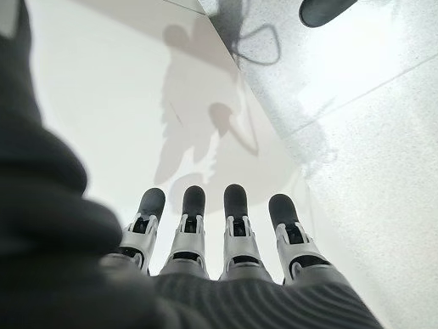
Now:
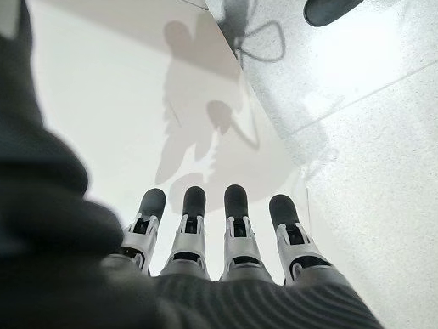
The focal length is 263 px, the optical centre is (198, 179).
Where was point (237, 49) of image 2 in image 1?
[234, 53]
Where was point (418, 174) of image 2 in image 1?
[419, 170]
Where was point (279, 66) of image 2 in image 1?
[277, 67]
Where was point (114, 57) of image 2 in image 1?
[115, 63]
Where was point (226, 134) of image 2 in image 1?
[225, 137]
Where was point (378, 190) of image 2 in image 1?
[379, 187]
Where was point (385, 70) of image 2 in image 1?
[382, 68]
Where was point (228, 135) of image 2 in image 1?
[227, 138]
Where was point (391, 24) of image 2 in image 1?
[386, 22]
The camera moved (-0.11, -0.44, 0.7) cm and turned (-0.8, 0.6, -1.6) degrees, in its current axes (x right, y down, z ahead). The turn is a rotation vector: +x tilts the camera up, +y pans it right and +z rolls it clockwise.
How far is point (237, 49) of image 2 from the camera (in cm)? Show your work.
Match in image 1: (234, 53)
Lens distortion: small
With the camera's turn undone = (234, 53) rotated by (0.8, -0.6, 1.6) degrees = (235, 50)
Parallax in x = 235 - 237 = -2 px, too small to triangulate
Depth by eye ≈ 55.6 cm
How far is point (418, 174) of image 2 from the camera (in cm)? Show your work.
Match in image 1: (419, 170)
Lens distortion: too large to triangulate
Depth by eye ≈ 54.3 cm
